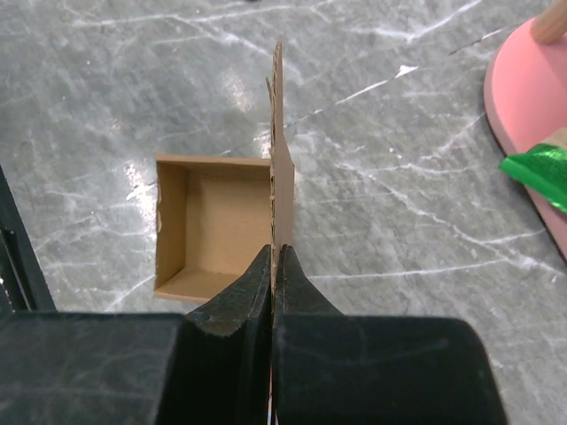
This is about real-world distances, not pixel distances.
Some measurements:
- Any idea how far point (130,245) is from point (472,46)?
- 41.5 cm
- Any idea how far point (76,56) is from point (315,342)?
- 43.3 cm
- Any idea how far point (500,105) is from point (288,384)?
- 38.9 cm
- Tell me if point (500,105) is farther away than point (315,342). (Y/N)
- Y
- How far does point (383,51) lie from the point of view of this shot?
- 37.2 cm
- So how far away from us is point (288,384) in this picture?
- 3.0 cm
